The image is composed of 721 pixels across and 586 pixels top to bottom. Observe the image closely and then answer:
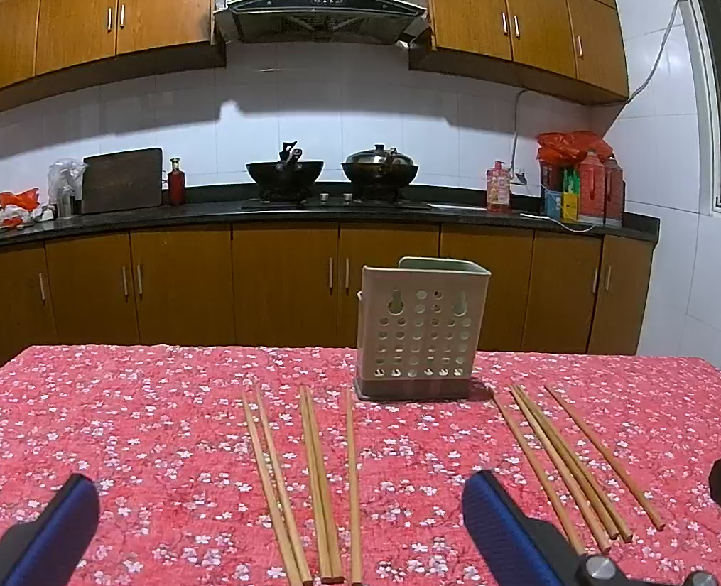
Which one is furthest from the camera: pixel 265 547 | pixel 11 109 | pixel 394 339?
pixel 11 109

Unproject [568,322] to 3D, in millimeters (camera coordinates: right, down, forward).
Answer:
(950, 99, 1820)

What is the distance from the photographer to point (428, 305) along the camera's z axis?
1.463ft

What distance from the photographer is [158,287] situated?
59.32 inches

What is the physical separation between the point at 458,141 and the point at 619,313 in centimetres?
115.7

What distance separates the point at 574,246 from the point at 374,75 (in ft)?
4.03

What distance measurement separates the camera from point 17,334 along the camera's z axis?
1434mm

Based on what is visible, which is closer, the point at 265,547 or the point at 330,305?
the point at 265,547

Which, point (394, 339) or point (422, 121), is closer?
point (394, 339)

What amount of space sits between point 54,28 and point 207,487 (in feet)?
6.92

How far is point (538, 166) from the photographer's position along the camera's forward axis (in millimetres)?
2233

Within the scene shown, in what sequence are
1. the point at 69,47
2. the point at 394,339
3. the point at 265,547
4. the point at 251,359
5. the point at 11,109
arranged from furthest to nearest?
1. the point at 11,109
2. the point at 69,47
3. the point at 251,359
4. the point at 394,339
5. the point at 265,547

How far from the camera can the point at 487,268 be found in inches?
67.06

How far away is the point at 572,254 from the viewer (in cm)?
174.6

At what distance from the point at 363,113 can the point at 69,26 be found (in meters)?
1.46

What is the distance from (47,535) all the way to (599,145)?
254.5 centimetres

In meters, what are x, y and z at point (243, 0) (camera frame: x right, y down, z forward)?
(-0.395, -1.192, 1.415)

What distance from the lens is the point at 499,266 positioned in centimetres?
170.7

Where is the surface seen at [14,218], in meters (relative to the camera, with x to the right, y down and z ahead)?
(-1.692, -0.453, 1.667)

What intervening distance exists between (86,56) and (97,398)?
69.13 inches

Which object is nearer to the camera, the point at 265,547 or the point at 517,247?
the point at 265,547

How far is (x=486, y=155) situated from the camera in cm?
217.5

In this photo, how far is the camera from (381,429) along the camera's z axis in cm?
40.9
